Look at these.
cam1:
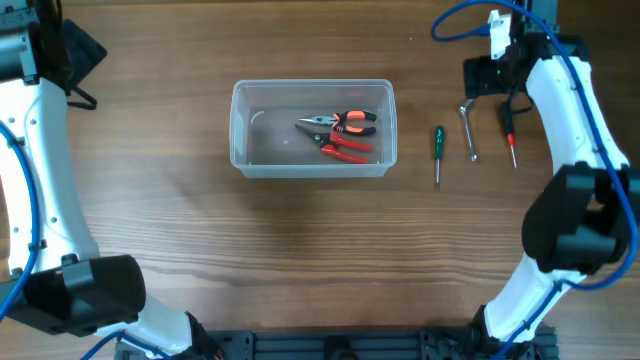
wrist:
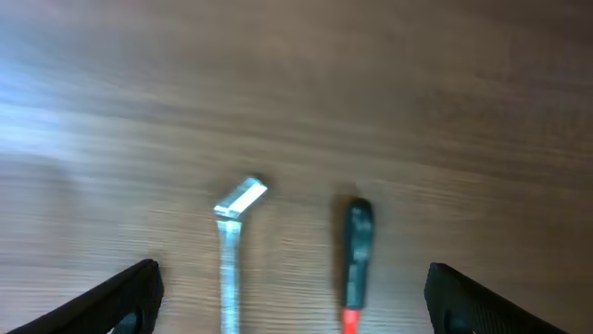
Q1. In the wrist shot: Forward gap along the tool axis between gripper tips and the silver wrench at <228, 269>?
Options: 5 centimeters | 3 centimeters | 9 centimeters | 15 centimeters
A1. 9 centimeters

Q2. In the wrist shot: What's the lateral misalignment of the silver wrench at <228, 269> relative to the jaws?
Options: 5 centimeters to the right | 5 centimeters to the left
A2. 5 centimeters to the left

